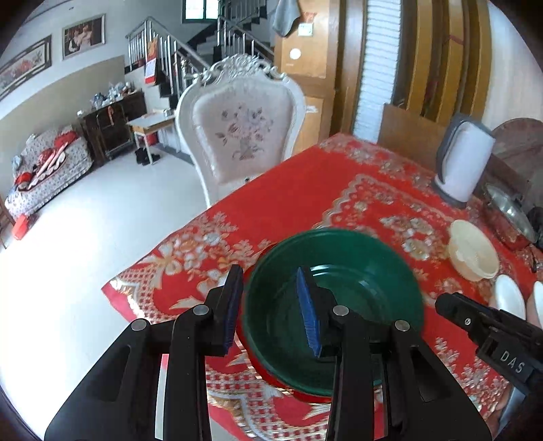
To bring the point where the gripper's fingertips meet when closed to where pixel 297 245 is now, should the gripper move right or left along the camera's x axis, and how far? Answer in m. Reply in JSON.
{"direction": "right", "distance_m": 0.031}

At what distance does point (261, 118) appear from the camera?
2.347 ft

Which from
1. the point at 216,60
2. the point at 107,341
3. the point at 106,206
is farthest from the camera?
the point at 216,60

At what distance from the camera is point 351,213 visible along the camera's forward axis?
37.0 cm

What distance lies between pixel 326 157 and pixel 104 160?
10.052ft

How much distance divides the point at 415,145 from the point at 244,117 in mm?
844

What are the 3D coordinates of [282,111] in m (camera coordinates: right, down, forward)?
(0.052, -0.423, 0.721)

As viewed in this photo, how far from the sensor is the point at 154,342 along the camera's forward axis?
0.064m

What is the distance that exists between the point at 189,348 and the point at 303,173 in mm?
451

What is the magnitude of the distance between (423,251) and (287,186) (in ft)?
0.982

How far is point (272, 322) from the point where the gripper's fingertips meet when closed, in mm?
103

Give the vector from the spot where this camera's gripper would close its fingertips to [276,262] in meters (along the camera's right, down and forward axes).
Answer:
(0.008, 0.007, 0.086)

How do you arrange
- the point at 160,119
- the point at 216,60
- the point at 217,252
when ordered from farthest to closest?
the point at 216,60
the point at 160,119
the point at 217,252

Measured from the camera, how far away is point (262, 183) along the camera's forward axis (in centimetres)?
43.4

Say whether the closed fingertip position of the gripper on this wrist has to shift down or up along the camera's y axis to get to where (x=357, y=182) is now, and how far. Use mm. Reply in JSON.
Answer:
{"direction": "up", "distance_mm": 126}

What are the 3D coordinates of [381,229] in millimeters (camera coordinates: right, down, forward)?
(202, 14, 340)

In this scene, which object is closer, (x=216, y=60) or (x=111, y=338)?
(x=111, y=338)

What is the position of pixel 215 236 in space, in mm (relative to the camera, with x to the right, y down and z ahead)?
(-83, 22, 321)

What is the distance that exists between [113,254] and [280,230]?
140.7 cm

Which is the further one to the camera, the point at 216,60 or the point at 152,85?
the point at 216,60

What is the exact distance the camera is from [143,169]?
2.023 m

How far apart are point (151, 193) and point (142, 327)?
6.371 feet

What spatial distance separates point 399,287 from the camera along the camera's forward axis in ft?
0.603

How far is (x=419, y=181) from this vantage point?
1.602 feet

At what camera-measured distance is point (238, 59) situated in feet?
1.860

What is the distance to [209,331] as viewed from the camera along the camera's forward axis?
72mm

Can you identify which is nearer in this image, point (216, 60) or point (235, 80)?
point (235, 80)
